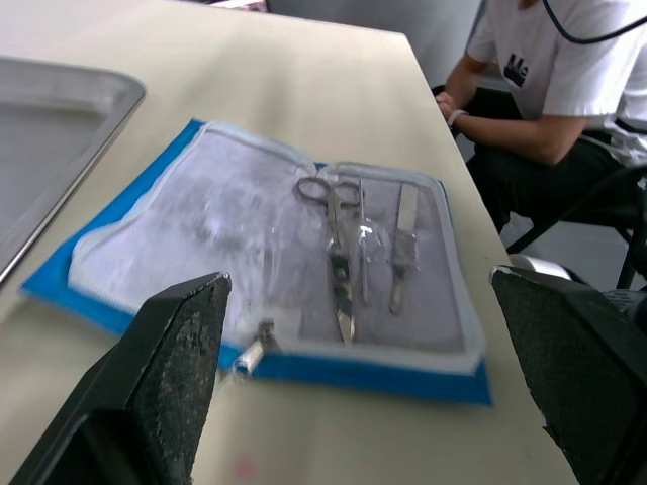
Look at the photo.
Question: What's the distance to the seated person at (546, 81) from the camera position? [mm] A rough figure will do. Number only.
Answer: 856

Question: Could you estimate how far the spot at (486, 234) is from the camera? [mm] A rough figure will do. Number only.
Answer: 243

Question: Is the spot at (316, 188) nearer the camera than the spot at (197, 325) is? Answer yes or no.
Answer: no

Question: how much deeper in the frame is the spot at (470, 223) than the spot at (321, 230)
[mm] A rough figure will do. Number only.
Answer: 34

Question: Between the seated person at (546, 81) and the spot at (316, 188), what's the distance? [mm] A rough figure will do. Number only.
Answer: 841

